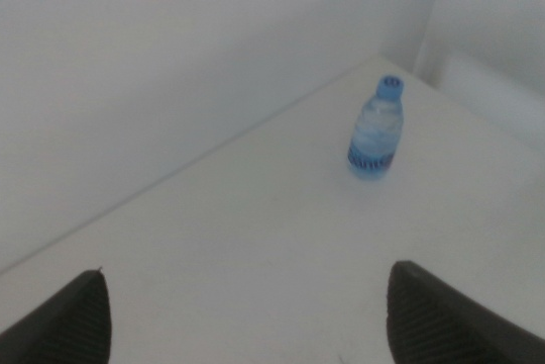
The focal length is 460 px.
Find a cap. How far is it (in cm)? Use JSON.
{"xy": [391, 85], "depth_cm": 58.1}
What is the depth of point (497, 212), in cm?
64.3
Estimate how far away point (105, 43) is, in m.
0.511
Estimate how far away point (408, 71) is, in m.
1.033
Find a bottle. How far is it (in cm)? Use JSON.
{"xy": [379, 122], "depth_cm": 60.6}
